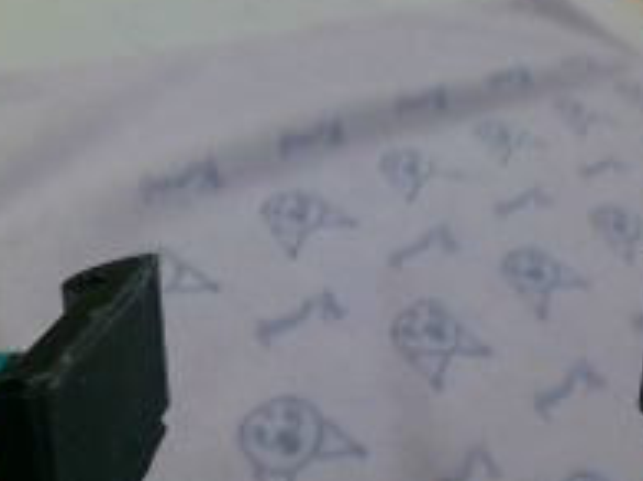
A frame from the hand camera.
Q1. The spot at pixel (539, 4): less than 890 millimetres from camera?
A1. yep

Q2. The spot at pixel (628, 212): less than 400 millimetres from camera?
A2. yep

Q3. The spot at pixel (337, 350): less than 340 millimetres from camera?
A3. yep

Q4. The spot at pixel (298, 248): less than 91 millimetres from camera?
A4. nope

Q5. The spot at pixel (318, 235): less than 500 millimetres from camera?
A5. yep

